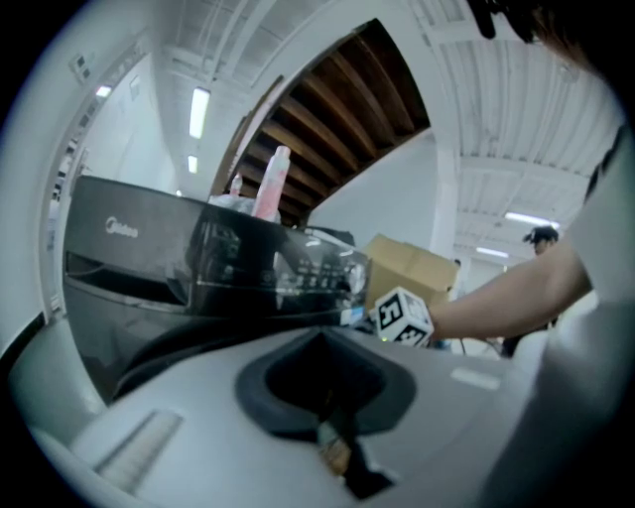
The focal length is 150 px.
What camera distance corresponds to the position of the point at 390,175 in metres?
1.504

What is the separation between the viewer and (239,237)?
0.167 metres

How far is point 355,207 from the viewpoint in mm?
1795

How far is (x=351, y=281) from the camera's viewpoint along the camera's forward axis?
299 mm

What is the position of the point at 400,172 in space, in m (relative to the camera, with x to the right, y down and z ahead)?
(0.912, -0.925, 1.430)

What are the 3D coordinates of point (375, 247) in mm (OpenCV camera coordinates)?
(358, -43, 911)

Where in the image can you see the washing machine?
(149, 259)

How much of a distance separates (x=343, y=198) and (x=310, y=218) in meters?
0.663

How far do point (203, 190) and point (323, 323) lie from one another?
450.5cm

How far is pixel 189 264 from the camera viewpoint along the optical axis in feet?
0.438

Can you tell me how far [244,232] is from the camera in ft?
0.558

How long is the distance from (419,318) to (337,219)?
1.880 metres

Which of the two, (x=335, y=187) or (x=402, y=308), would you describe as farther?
(x=335, y=187)

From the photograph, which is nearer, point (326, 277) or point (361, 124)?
point (326, 277)

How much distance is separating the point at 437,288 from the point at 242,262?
2.636 ft

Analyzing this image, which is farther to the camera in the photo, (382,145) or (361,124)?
(382,145)

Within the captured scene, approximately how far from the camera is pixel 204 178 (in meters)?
3.002

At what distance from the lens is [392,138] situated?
1.302 metres
